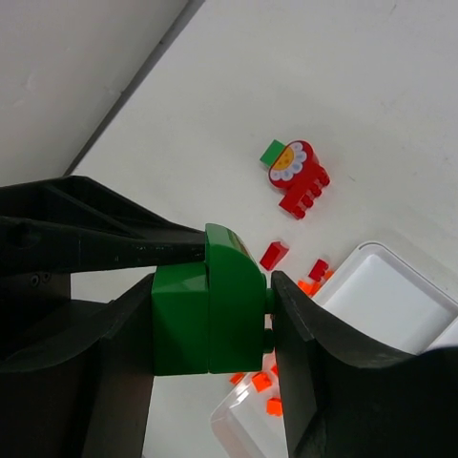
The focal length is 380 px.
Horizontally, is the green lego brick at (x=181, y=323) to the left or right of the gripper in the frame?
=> Left
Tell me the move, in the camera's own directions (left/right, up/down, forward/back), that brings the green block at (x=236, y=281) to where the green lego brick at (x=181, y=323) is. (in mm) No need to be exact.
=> 18mm left, 14mm down and 1mm back
